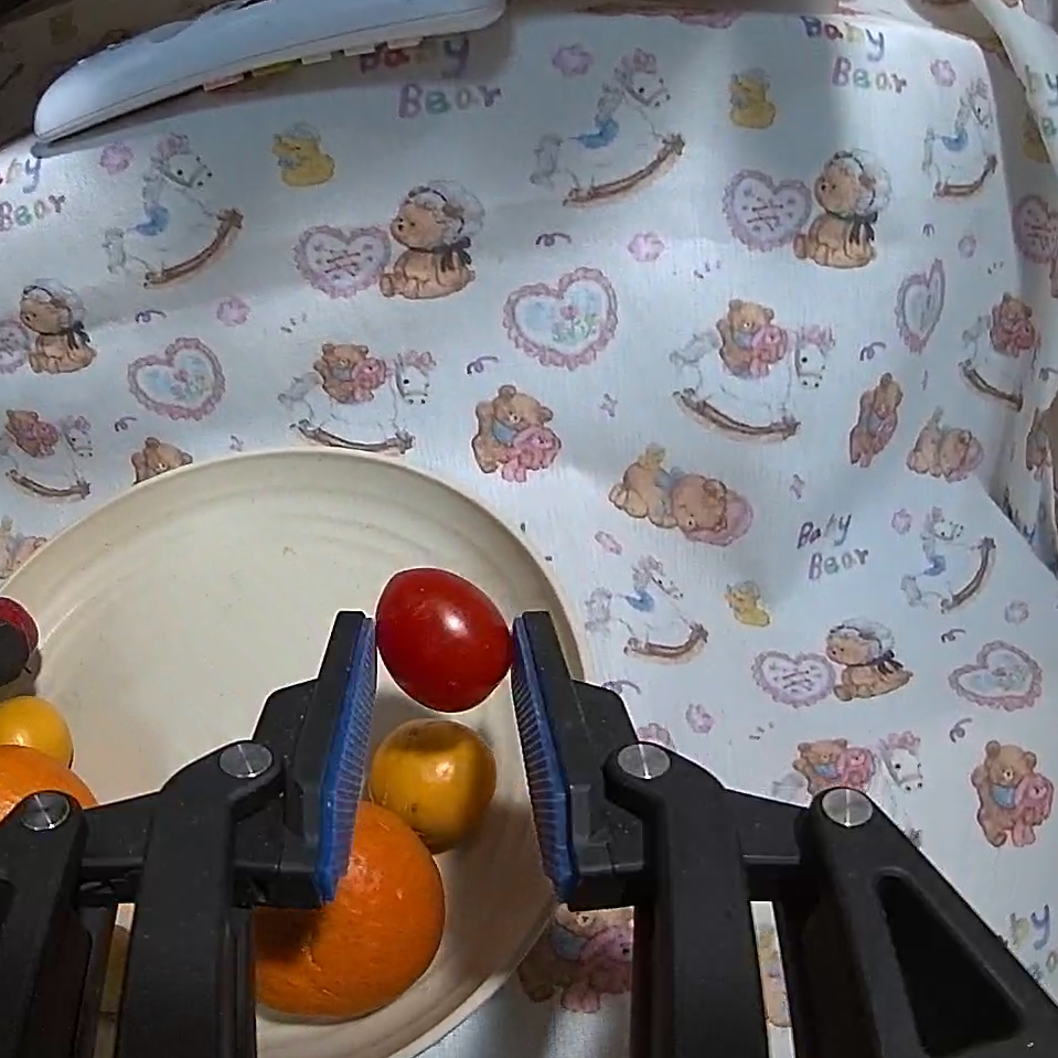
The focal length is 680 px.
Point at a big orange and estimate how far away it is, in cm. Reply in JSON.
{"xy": [341, 959], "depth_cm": 9.3}
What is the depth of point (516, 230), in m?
0.192
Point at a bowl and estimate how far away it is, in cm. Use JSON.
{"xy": [194, 596], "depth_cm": 20.4}
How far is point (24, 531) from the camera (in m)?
0.246
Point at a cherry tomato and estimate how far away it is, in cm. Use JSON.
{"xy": [439, 630], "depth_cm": 11.7}
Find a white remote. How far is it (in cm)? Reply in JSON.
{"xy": [305, 23], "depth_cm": 13.9}
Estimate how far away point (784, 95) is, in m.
0.161
